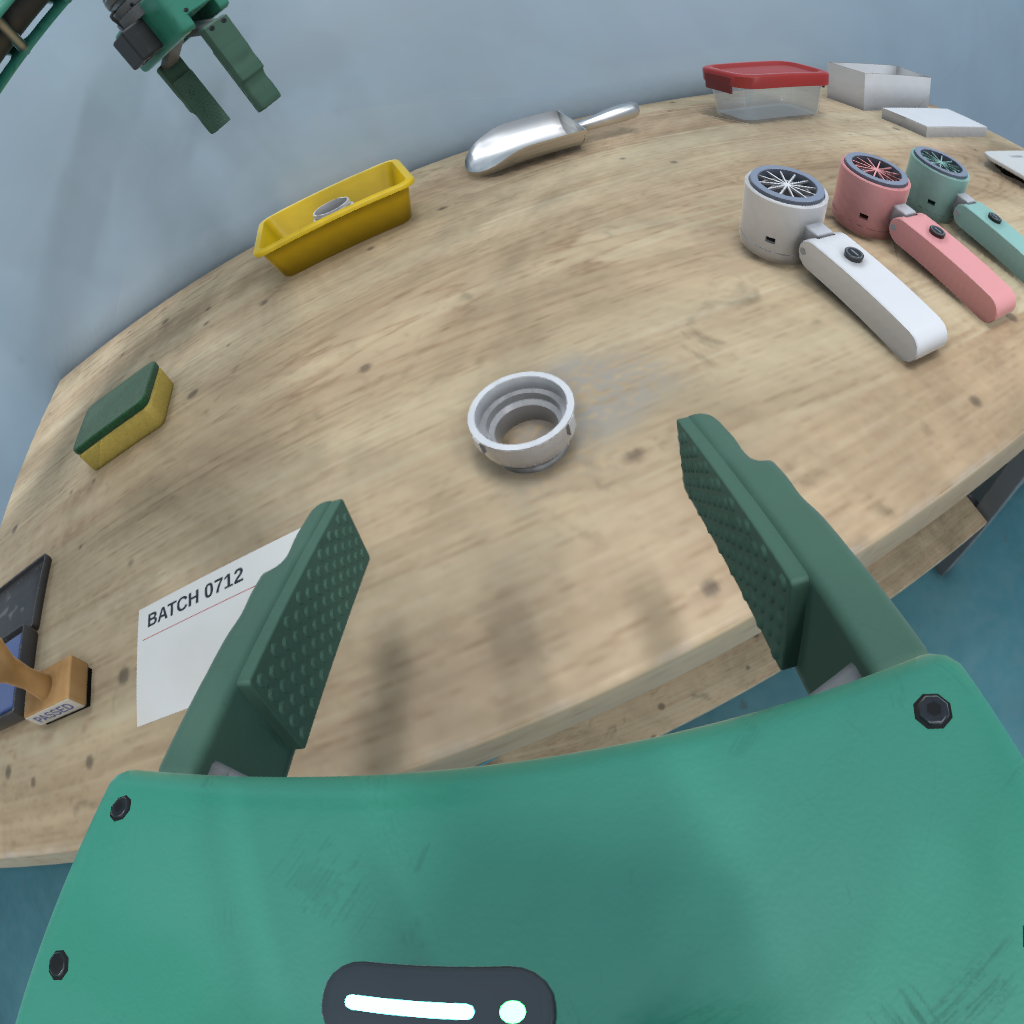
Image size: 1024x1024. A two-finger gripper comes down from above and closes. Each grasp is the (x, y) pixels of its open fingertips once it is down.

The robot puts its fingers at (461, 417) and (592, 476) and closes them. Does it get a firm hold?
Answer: Yes

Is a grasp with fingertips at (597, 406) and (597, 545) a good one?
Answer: No

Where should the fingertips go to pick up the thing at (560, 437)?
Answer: [[458, 458], [600, 414]]

